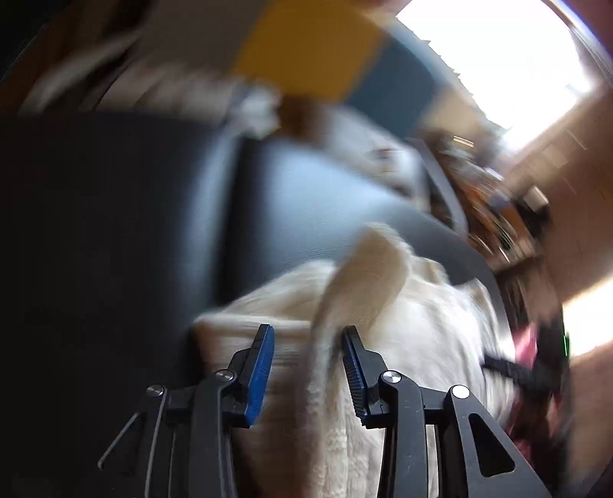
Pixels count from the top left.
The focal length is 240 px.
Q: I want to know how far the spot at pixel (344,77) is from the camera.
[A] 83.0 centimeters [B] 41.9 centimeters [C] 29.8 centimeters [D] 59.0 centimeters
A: D
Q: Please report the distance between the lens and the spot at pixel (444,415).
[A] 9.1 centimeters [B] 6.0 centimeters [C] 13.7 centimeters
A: B
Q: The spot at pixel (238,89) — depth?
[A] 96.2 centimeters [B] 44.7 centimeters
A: B
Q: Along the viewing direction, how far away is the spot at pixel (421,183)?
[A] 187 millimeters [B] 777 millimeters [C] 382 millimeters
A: B
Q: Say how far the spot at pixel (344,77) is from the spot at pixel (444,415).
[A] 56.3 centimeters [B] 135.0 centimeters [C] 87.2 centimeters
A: C
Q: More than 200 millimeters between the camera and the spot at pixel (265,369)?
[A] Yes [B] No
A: B
